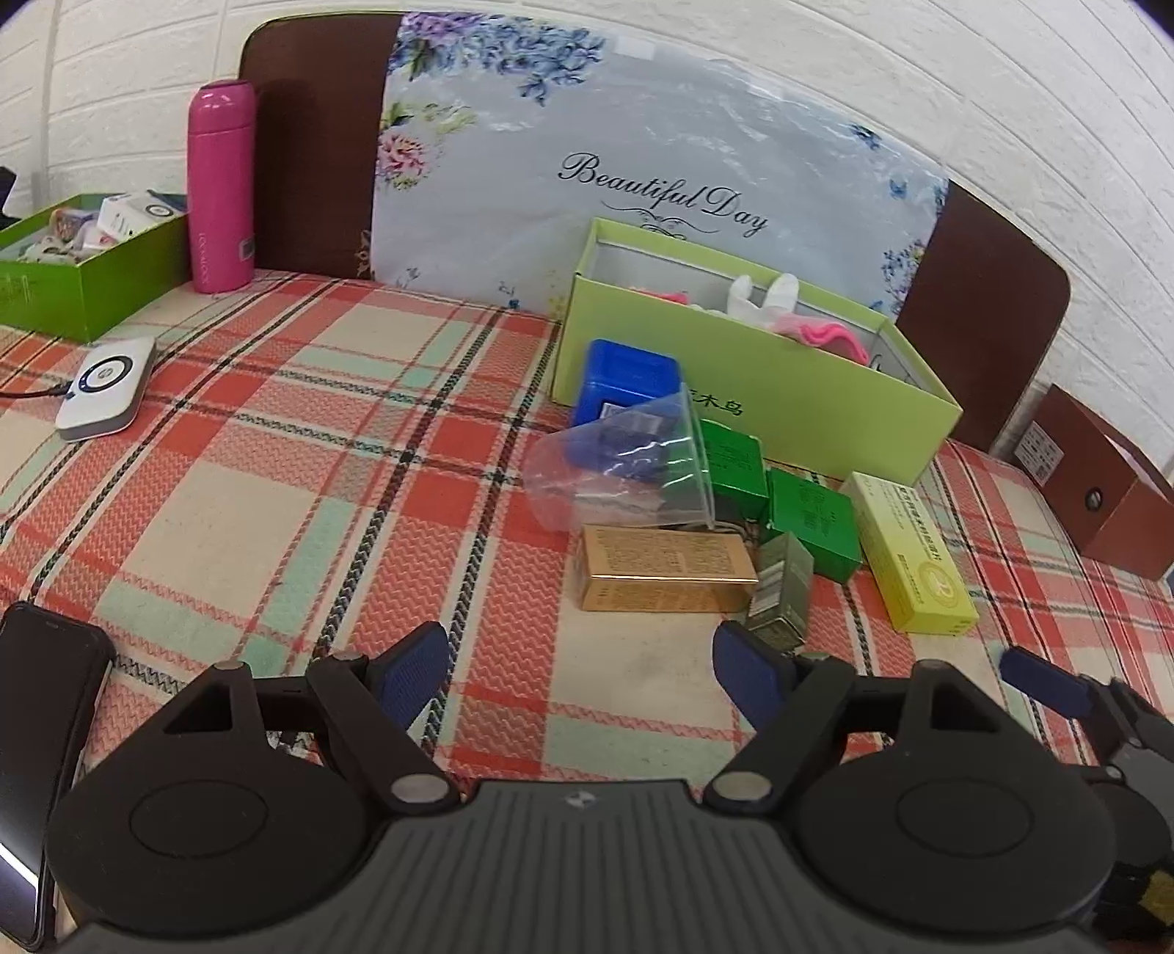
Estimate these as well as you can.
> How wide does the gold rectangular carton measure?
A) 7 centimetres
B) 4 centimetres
B) 4 centimetres
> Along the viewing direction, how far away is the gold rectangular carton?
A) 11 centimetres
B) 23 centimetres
B) 23 centimetres
